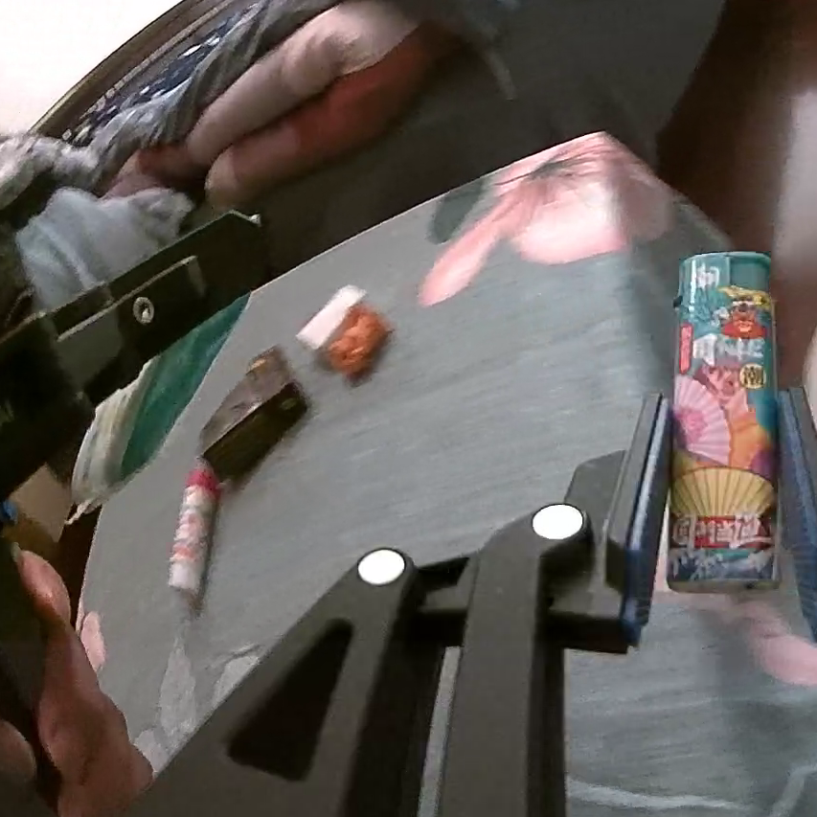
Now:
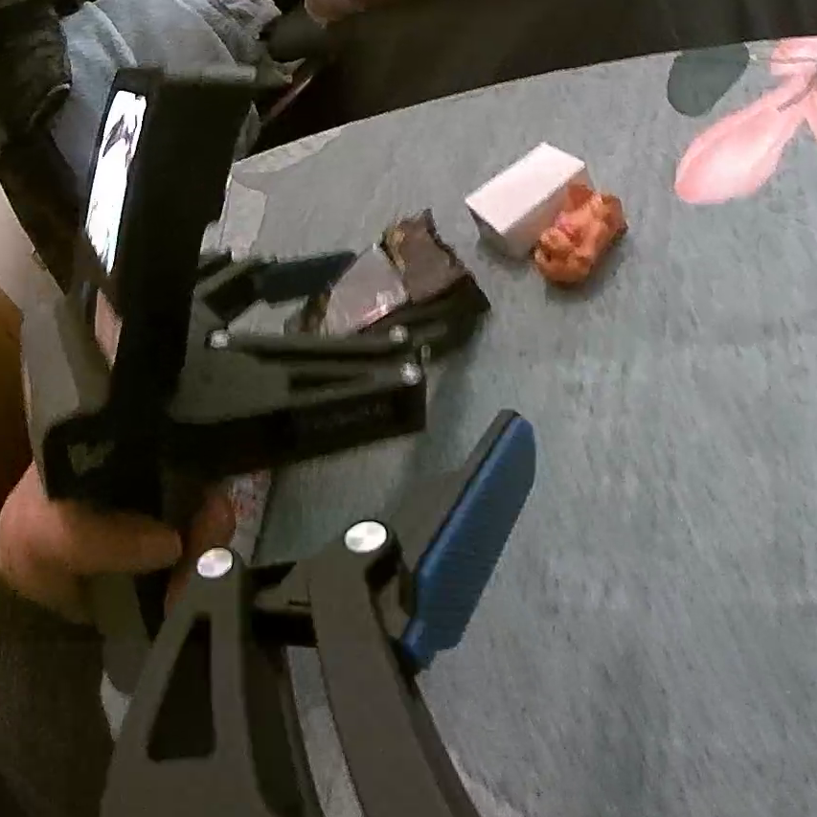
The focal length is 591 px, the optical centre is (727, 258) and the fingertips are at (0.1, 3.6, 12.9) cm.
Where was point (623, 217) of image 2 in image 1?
[389, 324]
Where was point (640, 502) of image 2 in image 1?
[379, 494]
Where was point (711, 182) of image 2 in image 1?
[443, 287]
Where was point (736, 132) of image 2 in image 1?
[465, 246]
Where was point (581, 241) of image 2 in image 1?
[357, 344]
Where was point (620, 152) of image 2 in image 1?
[395, 280]
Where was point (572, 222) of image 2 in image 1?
[350, 334]
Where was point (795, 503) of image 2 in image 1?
[455, 478]
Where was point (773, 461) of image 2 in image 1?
[447, 456]
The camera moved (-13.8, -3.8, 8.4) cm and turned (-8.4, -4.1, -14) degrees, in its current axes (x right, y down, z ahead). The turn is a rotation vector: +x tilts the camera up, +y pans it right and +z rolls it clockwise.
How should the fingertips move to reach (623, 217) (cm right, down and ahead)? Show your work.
In image 1: (389, 324)
Lens distortion: too large to triangulate
Depth by eye ≈ 23.2 cm
Right of the camera = (x − centre x) × depth / focal length = (623 − 727) × 23.2 / 591 = -4.1 cm
Down from the camera = (y − centre y) × depth / focal length = (217 − 258) × 23.2 / 591 = -1.6 cm
Offset = (right, down, depth) − fingertips = (-4.1, -1.6, 23.2) − (0.1, 3.6, 12.9) = (-4.2, -5.2, 10.3) cm
Between the fingers? no
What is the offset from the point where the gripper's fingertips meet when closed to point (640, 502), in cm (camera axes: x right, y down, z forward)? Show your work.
In image 1: (379, 494)
Lens distortion: too large to triangulate
Depth by eye ≈ 16.5 cm
Right of the camera ≈ -2.6 cm
Down from the camera ≈ 7.3 cm
Offset = (right, down, depth) − fingertips = (-2.6, 7.3, 16.5) − (0.1, 3.6, 12.9) = (-2.7, 3.7, 3.6) cm
Between the fingers? no
